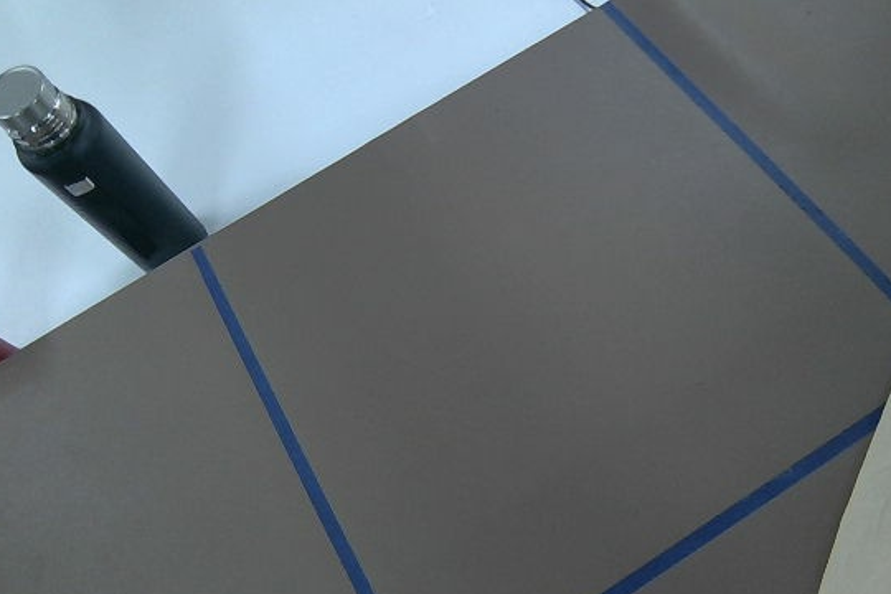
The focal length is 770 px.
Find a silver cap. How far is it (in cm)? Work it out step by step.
Position in the image: (27, 106)
Endpoints: (7, 131), (54, 85)
Size in the image = √((54 - 7)² + (131 - 85)²) = 66 px
True size ≈ 4.8 cm
Depth = focal length · true size / size in the image = 770 · 4.8 / 66 = 56.0 cm
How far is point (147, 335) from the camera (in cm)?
60.0
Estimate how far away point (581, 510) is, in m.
0.494
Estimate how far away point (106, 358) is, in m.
0.598
